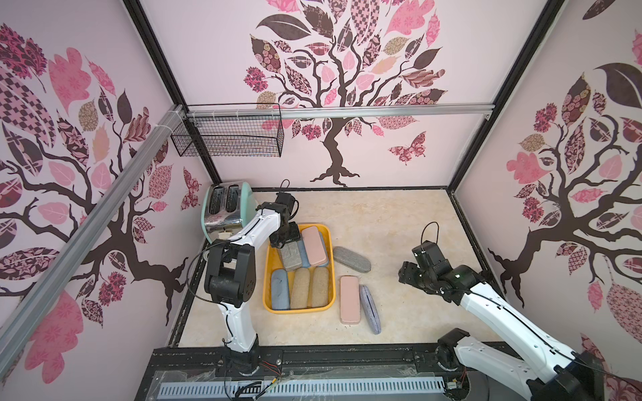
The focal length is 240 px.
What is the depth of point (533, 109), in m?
0.78
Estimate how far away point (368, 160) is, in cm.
117.8
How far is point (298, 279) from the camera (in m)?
0.89
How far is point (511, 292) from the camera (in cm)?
89.8
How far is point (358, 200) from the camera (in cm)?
119.4
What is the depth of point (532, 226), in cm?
80.0
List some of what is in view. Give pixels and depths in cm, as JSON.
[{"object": "beige glasses case in tray", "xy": [319, 287], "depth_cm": 86.8}, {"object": "lavender glasses case", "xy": [368, 303], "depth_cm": 81.2}]
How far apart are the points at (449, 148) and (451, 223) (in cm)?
35.3
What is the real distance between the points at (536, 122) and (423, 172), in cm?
48.1
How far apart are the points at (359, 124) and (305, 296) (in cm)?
72.1
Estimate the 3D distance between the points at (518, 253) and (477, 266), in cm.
15.3
